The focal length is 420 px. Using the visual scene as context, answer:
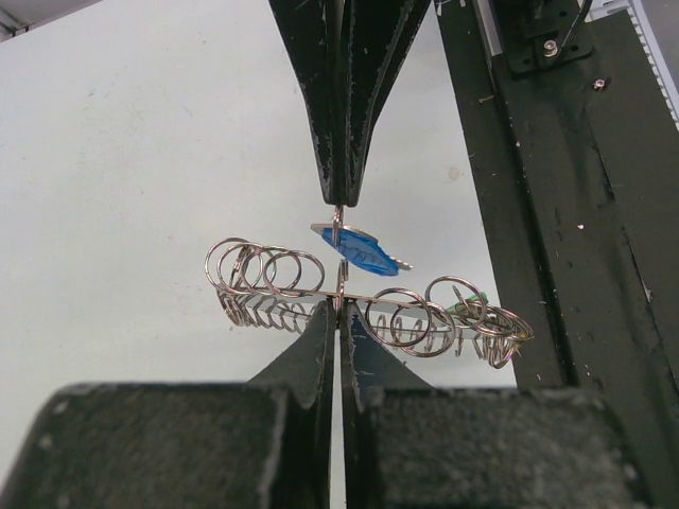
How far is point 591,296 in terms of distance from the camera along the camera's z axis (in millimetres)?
316

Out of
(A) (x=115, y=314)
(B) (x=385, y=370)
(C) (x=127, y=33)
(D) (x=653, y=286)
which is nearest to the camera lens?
(B) (x=385, y=370)

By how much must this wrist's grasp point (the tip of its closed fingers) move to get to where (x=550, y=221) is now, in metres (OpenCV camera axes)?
(0.173, -0.048, 0.192)

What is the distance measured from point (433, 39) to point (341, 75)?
0.370 meters

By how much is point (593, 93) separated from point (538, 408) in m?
0.410

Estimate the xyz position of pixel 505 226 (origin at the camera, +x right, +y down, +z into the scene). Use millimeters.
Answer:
(140, -27, 357)

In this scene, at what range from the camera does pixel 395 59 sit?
11.4 centimetres

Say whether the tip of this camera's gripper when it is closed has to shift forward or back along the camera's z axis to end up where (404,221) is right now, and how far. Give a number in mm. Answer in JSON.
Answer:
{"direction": "forward", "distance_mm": 232}

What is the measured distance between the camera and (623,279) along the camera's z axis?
1.025 ft

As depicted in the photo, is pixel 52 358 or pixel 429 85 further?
pixel 52 358

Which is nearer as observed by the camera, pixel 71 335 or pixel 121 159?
pixel 71 335

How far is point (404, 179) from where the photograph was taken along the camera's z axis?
39.2 centimetres

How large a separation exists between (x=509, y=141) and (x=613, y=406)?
0.233 metres

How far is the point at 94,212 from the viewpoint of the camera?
1.657 feet

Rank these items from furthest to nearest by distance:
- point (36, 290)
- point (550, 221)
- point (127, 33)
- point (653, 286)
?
point (127, 33) > point (36, 290) > point (550, 221) > point (653, 286)

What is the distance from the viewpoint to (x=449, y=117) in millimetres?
396

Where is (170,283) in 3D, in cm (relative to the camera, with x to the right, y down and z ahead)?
(-18.6, 2.8, 44.4)

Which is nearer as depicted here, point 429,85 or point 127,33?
point 429,85

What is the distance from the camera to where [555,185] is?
0.347 metres

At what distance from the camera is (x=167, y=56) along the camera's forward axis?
54.3 cm

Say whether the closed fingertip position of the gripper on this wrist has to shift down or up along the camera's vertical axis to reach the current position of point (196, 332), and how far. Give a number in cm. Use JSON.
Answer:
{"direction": "down", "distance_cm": 5.8}

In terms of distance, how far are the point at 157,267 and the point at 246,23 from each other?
1.050 feet

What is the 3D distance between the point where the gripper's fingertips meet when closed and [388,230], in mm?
242

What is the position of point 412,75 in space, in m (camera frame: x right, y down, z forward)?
(0.070, -0.185, 0.420)

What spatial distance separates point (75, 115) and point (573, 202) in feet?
2.037

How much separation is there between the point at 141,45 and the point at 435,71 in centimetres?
41.3

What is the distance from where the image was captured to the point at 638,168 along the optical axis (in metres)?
0.329
